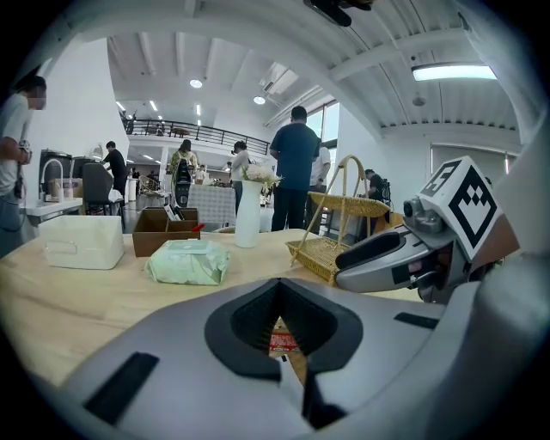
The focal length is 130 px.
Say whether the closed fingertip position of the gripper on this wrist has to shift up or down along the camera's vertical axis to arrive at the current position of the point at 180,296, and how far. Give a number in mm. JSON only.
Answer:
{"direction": "down", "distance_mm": 93}

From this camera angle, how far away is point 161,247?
8.89 inches

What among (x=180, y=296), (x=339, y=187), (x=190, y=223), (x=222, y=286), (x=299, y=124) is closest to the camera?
(x=180, y=296)

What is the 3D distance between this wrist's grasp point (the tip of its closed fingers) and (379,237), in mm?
139

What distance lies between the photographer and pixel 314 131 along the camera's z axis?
1267 millimetres

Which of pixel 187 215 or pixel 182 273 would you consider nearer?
pixel 182 273

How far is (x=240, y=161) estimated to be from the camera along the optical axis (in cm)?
183.9

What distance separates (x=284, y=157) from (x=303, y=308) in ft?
4.564

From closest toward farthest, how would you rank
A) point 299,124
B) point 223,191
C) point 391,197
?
point 299,124 < point 223,191 < point 391,197

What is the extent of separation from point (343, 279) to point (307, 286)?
6.3 centimetres

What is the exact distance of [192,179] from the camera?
6.398 ft

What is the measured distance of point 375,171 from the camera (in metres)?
2.439

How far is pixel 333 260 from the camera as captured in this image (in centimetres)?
38.7

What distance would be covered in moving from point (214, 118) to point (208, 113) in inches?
12.93

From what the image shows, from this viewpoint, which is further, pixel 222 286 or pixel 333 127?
pixel 333 127

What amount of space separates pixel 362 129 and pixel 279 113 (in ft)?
11.721

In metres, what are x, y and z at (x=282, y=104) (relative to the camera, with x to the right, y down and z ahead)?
(0.235, -4.634, 4.331)

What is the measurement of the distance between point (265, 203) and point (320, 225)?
3108 millimetres

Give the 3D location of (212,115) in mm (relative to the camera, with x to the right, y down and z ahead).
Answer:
(-2604, -4151, 4173)

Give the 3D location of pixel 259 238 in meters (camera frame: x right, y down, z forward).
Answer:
(-0.074, 0.095, 0.567)

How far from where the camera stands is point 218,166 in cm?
521.9

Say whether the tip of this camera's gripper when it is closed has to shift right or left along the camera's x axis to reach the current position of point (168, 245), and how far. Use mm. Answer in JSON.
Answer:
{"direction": "left", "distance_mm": 243}

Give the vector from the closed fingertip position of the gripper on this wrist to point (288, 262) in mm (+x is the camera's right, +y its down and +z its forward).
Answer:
(28, 88, 278)

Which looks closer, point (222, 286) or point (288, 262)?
point (222, 286)

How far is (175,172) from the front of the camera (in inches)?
68.26

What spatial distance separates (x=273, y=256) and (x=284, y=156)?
1.153 m

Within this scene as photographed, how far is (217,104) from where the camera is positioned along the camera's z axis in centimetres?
394.5
